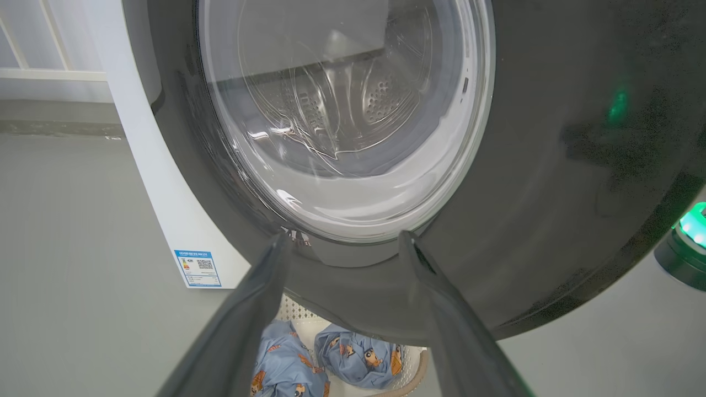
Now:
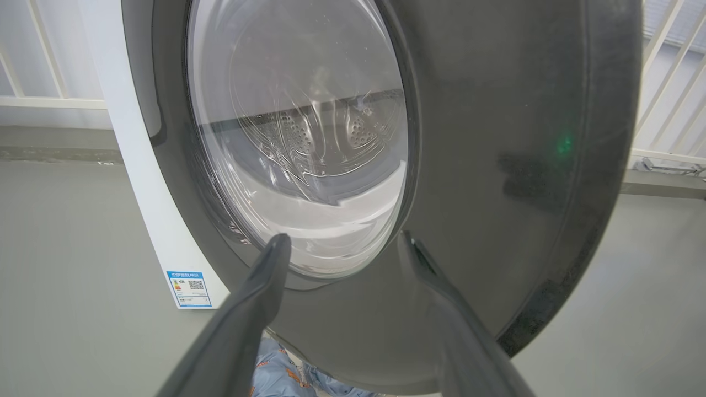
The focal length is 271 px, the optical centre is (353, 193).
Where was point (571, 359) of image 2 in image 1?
[593, 350]
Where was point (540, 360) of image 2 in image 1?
[560, 351]
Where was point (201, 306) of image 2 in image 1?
[211, 285]
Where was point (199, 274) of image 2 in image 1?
[208, 254]
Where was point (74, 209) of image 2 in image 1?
[82, 184]
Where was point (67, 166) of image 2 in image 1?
[74, 141]
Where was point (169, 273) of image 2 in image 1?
[176, 252]
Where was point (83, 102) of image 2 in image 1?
[88, 74]
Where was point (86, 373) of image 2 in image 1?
[95, 351]
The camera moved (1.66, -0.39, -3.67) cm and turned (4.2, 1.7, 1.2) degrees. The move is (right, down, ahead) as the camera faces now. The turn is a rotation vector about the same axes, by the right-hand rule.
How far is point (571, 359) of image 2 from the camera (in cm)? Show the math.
Same point in image 1: (593, 350)
Lens distortion: too large to triangulate
Depth by eye: about 55.6 cm
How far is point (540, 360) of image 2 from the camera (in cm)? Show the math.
Same point in image 1: (560, 351)
Lens distortion: too large to triangulate
Depth by eye: about 54.8 cm
